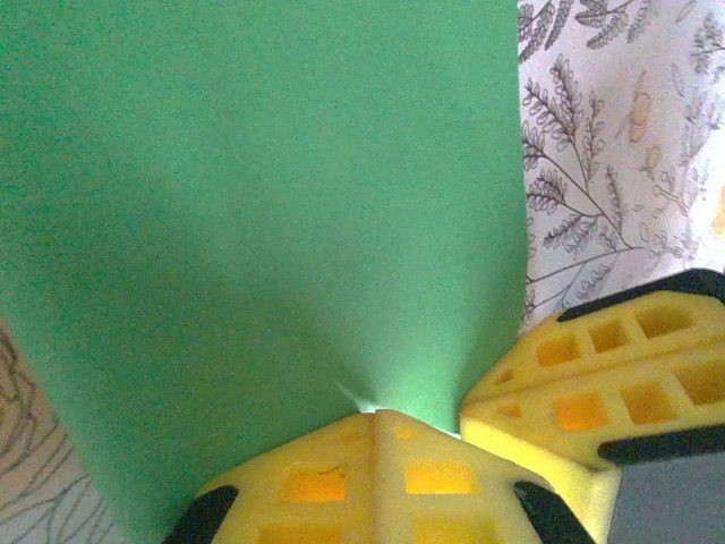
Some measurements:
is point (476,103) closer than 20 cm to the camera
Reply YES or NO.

YES

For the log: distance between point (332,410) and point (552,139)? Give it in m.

approx. 0.079 m

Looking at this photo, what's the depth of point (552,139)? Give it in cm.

approx. 10.4 cm

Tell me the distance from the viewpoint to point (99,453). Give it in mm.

approx. 62 mm

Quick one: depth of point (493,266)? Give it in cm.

approx. 10.4 cm

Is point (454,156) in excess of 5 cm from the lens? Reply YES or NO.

YES

